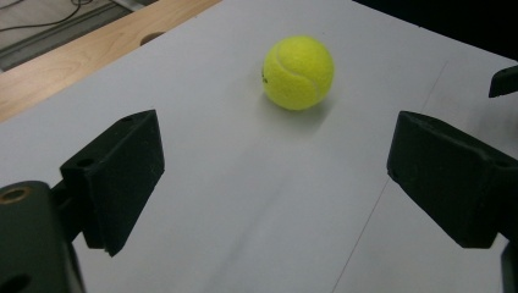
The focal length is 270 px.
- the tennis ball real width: 0.06 m
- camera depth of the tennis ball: 0.22 m
